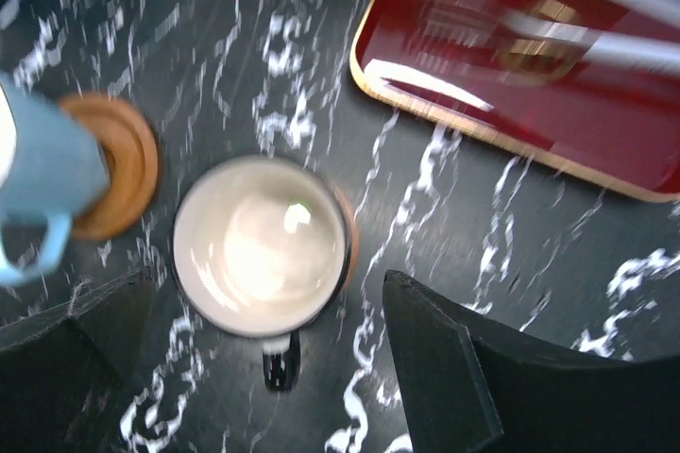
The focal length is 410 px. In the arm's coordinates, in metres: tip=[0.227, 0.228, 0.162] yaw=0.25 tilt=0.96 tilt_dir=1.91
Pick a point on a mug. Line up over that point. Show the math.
Mug: at (262, 228)
Spot straight below the gripper: (301, 271)
Offset right in the image ≈ -0.014 m
Offset up in the image ≈ 0.024 m
Image right, in the arm's axes = (cos(yaw), sin(yaw)) = (cos(0.25), sin(0.25)) = (0.969, 0.247)
Image up, in the arm's axes = (-sin(yaw), cos(yaw)) = (-0.247, 0.969)
Move = offset right * image right + offset up * image up = -0.014 * (0.969, 0.247) + 0.024 * (-0.247, 0.969) = (-0.019, 0.020) m
New position = tip + move = (0.227, 0.228) + (-0.019, 0.020) = (0.208, 0.248) m
Length of the move = sqrt((-0.019)^2 + 0.020^2) = 0.028 m
Lined up to begin with (within 0.02 m)? 0.028 >= 0.02, so no
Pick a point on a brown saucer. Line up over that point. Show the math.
Brown saucer: at (107, 115)
Spot straight below the gripper: (301, 271)
Offset right in the image ≈ -0.145 m
Offset up in the image ≈ 0.119 m
Image right, in the arm's axes = (cos(yaw), sin(yaw)) = (cos(0.25), sin(0.25)) = (0.969, 0.247)
Image up, in the arm's axes = (-sin(yaw), cos(yaw)) = (-0.247, 0.969)
Move = offset right * image right + offset up * image up = -0.145 * (0.969, 0.247) + 0.119 * (-0.247, 0.969) = (-0.170, 0.079) m
New position = tip + move = (0.227, 0.228) + (-0.170, 0.079) = (0.057, 0.307) m
Length of the move = sqrt((-0.170)^2 + 0.079^2) = 0.187 m
Lined up to begin with (within 0.02 m)? 0.187 >= 0.02, so no
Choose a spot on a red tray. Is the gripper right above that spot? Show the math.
Red tray: at (585, 117)
Spot straight below the gripper: (301, 271)
Offset right in the image ≈ 0.198 m
Offset up in the image ≈ 0.104 m
Image right, in the arm's axes = (cos(yaw), sin(yaw)) = (cos(0.25), sin(0.25)) = (0.969, 0.247)
Image up, in the arm's axes = (-sin(yaw), cos(yaw)) = (-0.247, 0.969)
Move = offset right * image right + offset up * image up = 0.198 * (0.969, 0.247) + 0.104 * (-0.247, 0.969) = (0.166, 0.150) m
New position = tip + move = (0.227, 0.228) + (0.166, 0.150) = (0.393, 0.378) m
Length of the move = sqrt(0.166^2 + 0.150^2) = 0.224 m
Lined up (within 0.02 m)? 0.224 >= 0.02, so no
